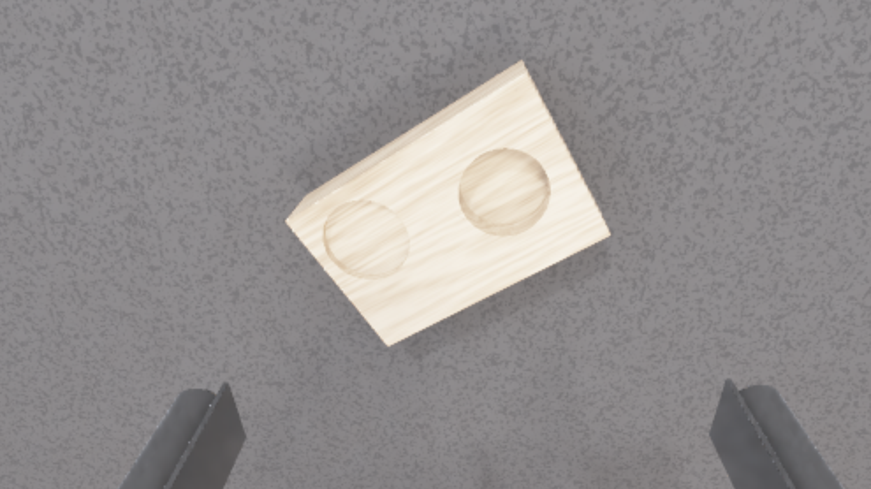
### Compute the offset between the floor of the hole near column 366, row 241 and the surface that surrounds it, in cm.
0.5 cm

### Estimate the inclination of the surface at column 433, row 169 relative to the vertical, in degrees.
90 degrees

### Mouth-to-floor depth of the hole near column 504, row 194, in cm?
1.4 cm

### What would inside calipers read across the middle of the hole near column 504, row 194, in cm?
3.6 cm

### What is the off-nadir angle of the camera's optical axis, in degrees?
26 degrees

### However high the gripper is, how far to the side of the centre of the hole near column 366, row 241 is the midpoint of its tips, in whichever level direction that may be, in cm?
5.7 cm

